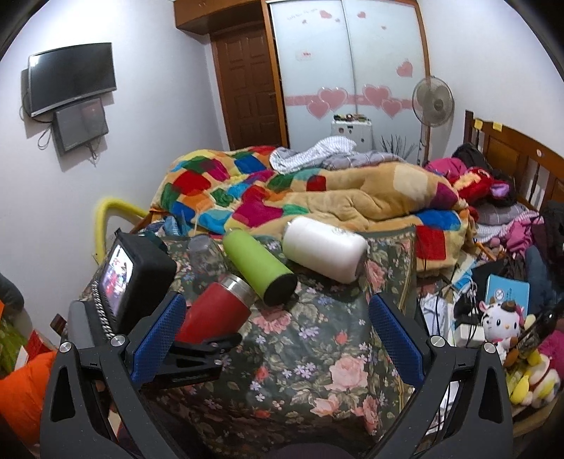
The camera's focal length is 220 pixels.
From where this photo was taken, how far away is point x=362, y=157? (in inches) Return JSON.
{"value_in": 31.1}
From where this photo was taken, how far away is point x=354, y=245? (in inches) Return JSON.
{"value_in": 12.4}
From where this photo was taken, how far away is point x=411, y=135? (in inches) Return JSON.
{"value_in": 67.2}
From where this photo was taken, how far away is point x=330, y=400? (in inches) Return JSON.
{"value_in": 8.4}
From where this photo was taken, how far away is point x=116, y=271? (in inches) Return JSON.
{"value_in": 5.6}
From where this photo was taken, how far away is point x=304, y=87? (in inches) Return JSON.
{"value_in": 69.1}
